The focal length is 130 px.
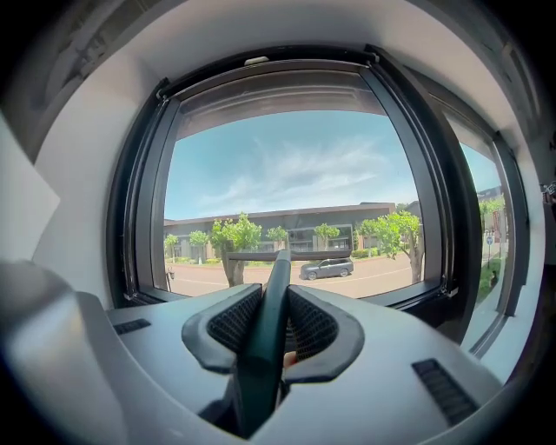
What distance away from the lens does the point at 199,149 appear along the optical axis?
0.35 metres

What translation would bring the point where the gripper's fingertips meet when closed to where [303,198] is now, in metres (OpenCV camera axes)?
(0.071, -0.103, 0.189)

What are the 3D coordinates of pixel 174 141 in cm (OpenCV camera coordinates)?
(-37.3, -29.1, 36.8)

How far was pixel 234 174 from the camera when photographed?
32.2 centimetres

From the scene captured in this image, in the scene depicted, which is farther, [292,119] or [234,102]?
[234,102]

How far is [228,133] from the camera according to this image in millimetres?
338

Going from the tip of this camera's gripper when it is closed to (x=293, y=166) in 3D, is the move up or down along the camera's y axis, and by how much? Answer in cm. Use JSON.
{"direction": "up", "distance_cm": 18.3}

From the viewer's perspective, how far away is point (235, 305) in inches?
2.70

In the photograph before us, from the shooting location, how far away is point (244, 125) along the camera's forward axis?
33.3 cm

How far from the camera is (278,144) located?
1.027ft

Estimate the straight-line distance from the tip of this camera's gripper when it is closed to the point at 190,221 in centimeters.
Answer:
32.3

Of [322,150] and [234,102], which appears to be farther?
[234,102]

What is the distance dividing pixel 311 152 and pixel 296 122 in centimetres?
10.9

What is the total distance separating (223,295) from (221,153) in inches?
14.65

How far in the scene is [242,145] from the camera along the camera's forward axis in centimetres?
32.6

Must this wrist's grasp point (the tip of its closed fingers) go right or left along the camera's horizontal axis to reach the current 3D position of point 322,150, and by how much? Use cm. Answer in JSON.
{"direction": "right", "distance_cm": 12.4}

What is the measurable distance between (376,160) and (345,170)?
10.1cm

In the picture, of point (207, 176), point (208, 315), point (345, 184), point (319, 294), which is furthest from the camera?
point (207, 176)

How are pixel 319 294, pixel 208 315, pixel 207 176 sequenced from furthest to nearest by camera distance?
pixel 207 176 → pixel 319 294 → pixel 208 315

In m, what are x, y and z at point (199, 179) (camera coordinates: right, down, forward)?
(-0.217, -0.116, 0.335)

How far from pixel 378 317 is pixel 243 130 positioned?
0.44 meters

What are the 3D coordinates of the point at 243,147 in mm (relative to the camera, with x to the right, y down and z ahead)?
(-87, -198, 325)

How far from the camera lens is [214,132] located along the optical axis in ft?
1.14

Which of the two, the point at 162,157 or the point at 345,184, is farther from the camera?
the point at 162,157

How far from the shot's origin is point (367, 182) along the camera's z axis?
28.2cm

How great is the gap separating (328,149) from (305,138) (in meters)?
0.07

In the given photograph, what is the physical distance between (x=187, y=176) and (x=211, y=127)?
18.2 centimetres
